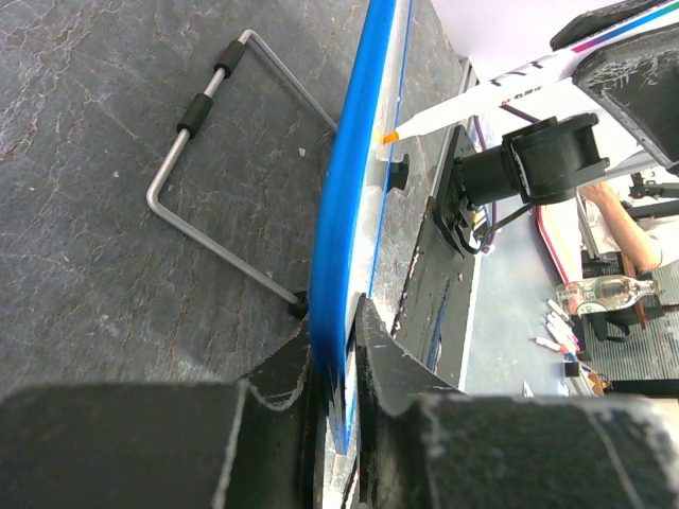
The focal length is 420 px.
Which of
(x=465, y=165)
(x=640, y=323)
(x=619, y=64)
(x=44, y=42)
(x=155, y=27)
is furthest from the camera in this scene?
(x=640, y=323)

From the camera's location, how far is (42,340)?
0.494 ft

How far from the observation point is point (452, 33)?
0.67 metres

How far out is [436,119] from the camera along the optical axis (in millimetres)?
154

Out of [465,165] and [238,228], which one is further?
[465,165]

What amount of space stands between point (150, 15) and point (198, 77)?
37mm

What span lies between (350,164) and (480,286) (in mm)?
467

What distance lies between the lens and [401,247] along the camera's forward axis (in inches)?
14.97

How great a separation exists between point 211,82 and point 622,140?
1.317 ft

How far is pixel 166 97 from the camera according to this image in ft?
0.70

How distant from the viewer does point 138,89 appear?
0.665 ft

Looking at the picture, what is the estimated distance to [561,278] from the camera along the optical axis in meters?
0.90

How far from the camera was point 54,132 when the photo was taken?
0.17 metres

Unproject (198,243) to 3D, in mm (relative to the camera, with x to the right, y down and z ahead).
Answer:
(-75, -6, 211)

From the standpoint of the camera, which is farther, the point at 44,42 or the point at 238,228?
the point at 238,228

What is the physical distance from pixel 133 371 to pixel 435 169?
39.5 centimetres

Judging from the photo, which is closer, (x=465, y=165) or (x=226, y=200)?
(x=226, y=200)

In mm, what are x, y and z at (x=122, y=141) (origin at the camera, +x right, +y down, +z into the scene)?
(-103, -53, 191)

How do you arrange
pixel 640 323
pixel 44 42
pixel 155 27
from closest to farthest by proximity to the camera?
pixel 44 42
pixel 155 27
pixel 640 323

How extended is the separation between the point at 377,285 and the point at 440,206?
0.16m

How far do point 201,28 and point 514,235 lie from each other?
57.7cm

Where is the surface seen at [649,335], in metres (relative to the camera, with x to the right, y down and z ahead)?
(1.984, 0.524, 2.688)

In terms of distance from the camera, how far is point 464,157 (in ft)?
1.66
